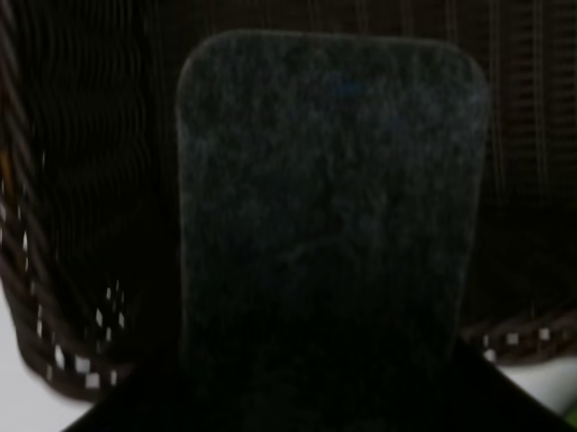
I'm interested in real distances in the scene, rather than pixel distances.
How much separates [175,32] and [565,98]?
7.27 inches

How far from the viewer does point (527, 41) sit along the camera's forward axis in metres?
0.259

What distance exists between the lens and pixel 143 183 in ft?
0.786

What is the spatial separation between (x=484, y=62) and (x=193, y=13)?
0.444ft

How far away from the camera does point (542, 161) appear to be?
26.4cm

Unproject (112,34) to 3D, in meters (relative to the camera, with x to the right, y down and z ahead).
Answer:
(-0.073, -0.075, 0.231)

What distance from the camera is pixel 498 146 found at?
0.262m

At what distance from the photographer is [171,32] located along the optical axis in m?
0.244

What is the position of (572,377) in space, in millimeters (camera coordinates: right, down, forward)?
(141, 81, 273)

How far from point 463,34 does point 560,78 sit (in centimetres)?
5.2

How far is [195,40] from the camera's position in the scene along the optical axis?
0.804 ft

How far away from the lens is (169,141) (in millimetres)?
248

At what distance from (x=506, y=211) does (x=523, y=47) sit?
0.254 feet

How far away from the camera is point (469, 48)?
257 mm

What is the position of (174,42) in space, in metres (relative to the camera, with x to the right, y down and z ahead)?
(-0.050, -0.076, 0.244)

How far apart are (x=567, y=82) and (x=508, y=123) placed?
35mm

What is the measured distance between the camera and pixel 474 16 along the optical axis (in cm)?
25.6

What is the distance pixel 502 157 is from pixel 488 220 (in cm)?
3.1
